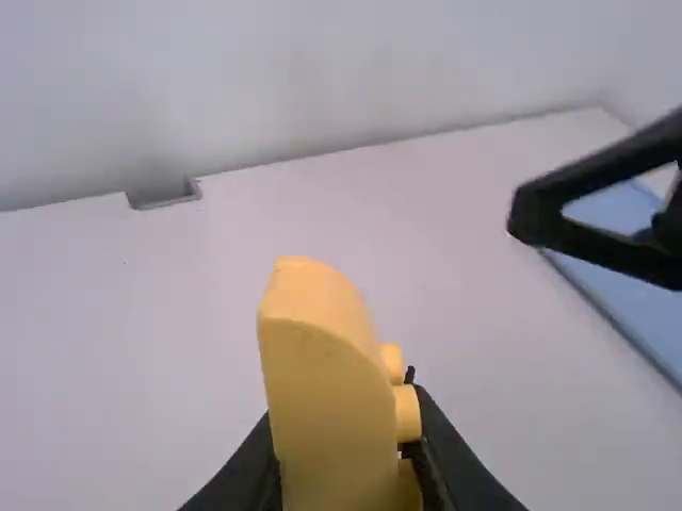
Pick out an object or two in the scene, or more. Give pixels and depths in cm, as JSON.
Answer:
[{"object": "curved yellow block", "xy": [325, 384], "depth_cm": 6.0}]

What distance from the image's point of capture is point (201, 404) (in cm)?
28.6

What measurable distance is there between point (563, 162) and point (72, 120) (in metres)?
0.62

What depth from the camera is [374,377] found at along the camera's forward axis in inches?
2.40

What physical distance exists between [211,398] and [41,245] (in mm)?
197

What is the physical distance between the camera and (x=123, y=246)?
1.164ft

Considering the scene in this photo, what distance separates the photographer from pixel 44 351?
0.28 m

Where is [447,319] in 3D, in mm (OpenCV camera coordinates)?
(89, 55, 382)

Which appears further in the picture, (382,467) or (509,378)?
(509,378)

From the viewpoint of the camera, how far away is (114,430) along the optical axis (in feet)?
0.87

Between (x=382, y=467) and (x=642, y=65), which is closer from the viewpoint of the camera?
(x=382, y=467)

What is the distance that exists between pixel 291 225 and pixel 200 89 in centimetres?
15.1

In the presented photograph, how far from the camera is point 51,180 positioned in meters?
0.37

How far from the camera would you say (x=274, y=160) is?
1.622 ft

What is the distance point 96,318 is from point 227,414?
0.12m

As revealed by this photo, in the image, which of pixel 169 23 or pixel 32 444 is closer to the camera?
pixel 32 444

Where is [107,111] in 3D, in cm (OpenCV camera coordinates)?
(-21.0, -12.9, 35.7)

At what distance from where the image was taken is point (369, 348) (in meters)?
0.06
